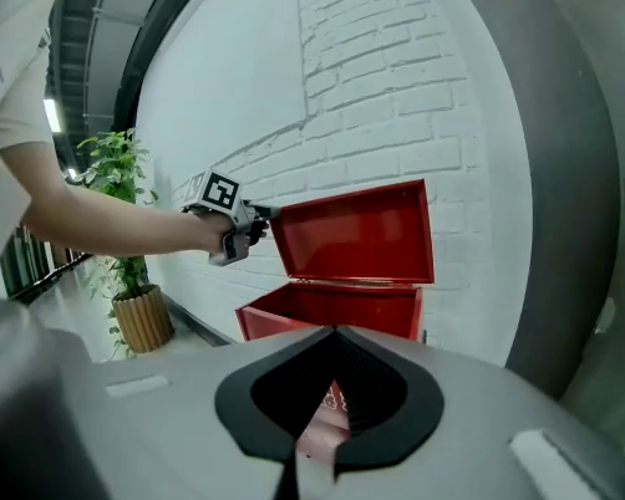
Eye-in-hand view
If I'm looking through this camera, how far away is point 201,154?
75.0 centimetres.
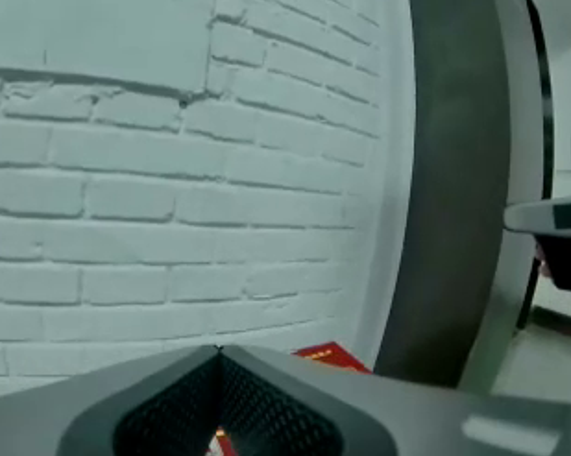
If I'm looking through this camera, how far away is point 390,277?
61.4 centimetres.
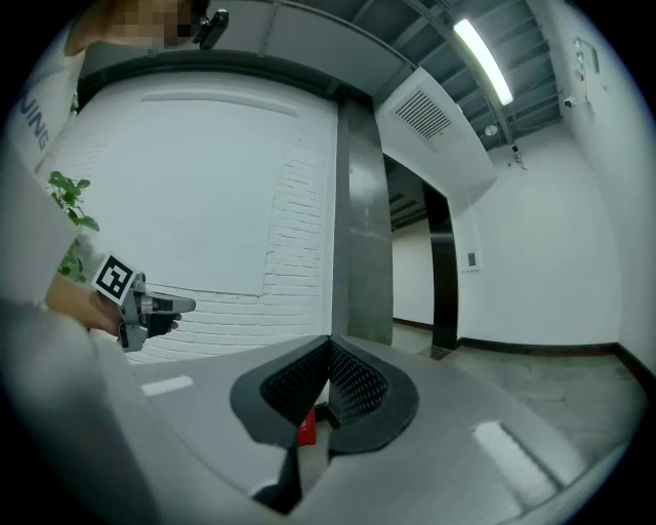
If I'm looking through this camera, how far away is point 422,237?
269.2 centimetres.
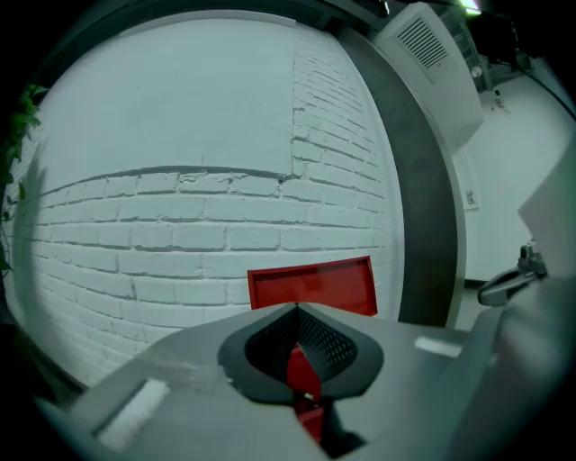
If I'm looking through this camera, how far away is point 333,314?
8.2 centimetres.
